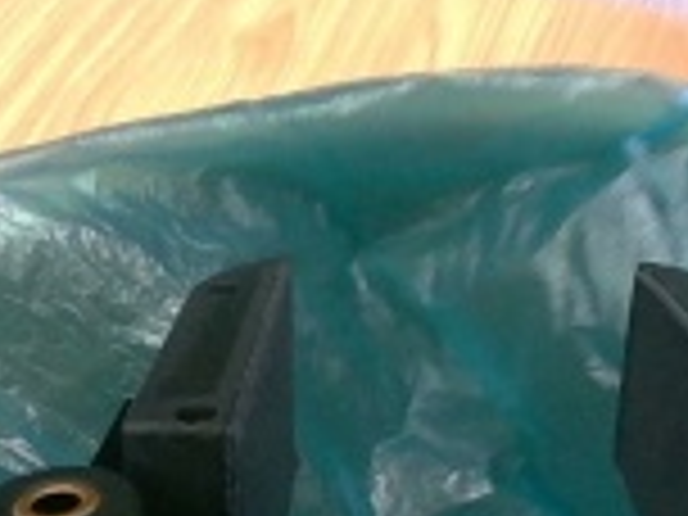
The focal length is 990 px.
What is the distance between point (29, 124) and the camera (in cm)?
42.3

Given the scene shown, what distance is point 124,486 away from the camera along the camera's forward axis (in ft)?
0.236

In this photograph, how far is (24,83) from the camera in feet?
1.436

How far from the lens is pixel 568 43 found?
1.424ft

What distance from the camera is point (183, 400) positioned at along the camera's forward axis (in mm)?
78

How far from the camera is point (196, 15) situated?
45.7 centimetres

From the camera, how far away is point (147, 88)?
43.1cm
